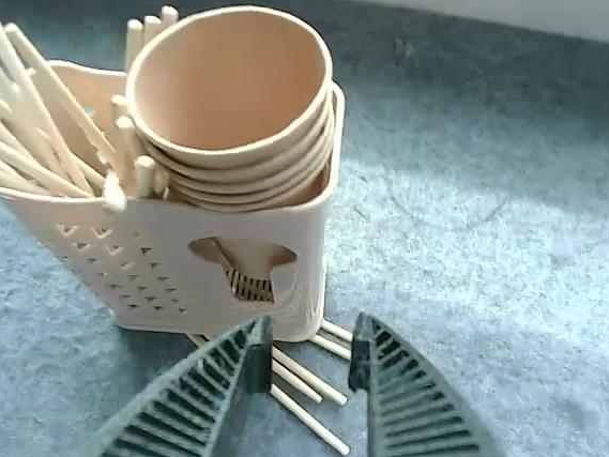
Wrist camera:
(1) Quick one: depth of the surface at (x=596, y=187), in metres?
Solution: ~0.358 m
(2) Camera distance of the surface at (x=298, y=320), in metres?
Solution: ~0.289 m
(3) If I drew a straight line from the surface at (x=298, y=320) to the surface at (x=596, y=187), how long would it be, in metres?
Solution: ~0.245 m
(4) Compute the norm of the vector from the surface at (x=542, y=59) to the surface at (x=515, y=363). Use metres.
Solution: ~0.262 m
